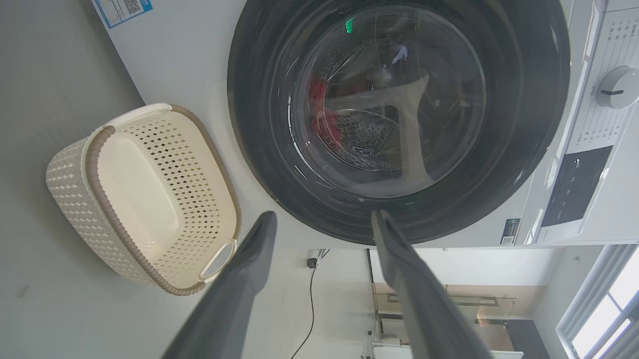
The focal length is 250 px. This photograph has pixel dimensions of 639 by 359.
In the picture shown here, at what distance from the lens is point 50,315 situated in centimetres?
31.7

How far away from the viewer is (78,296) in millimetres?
355

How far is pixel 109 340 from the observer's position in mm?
387

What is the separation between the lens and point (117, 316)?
407mm

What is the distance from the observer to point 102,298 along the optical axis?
1.269ft

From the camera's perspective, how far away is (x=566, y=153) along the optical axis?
1.099 ft
